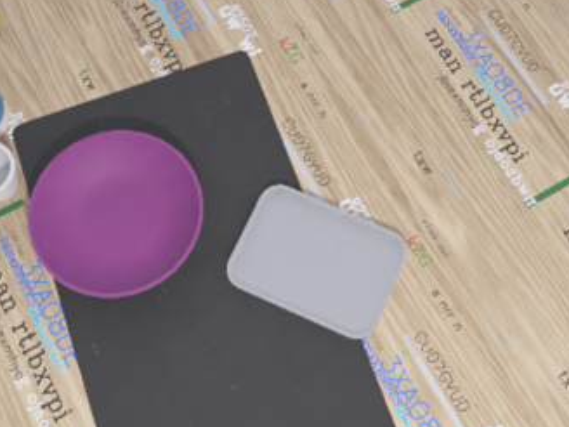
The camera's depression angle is 72°.
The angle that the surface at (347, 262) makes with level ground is 0°.
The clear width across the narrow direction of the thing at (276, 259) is 86 millimeters.
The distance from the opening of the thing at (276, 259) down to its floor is 9 millimeters.
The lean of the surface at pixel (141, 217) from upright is 90°.
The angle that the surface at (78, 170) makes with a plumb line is 47°.
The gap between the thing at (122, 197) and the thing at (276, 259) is 32 millimeters.
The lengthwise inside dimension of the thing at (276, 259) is 122 millimeters.
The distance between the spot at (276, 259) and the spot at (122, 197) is 138 millimeters.
